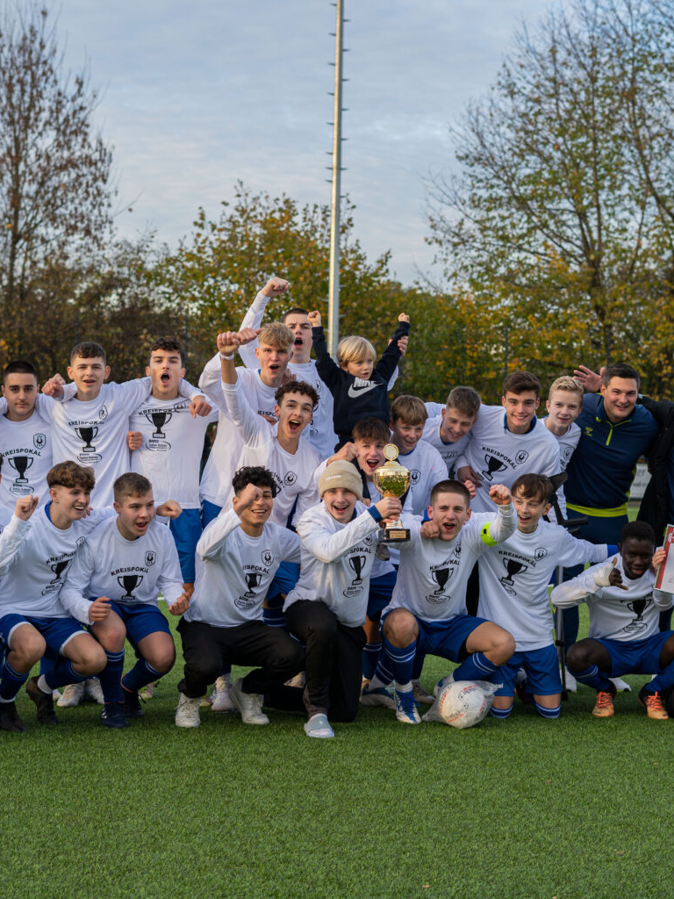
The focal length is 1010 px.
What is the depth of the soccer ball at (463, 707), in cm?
489.8
